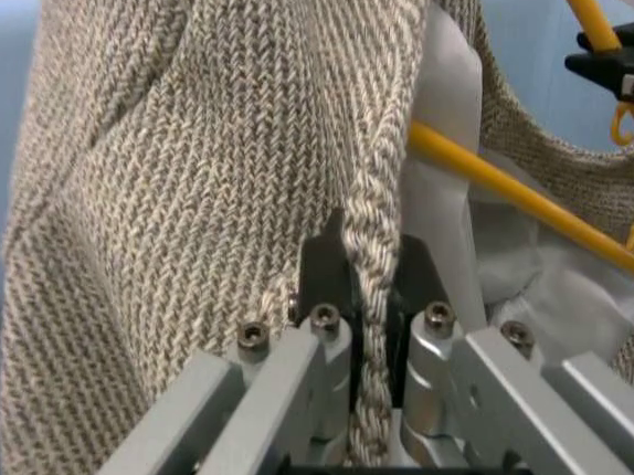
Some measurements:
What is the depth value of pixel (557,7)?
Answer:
60.1cm
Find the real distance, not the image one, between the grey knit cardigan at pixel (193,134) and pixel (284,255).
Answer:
5.3cm
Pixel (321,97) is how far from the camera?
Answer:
14.6cm
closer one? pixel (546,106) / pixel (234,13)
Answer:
pixel (234,13)
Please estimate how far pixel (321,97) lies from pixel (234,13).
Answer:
4.3cm
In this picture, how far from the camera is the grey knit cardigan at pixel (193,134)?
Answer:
14.6cm
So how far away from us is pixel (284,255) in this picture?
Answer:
13.9cm
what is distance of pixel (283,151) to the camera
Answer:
14.3cm
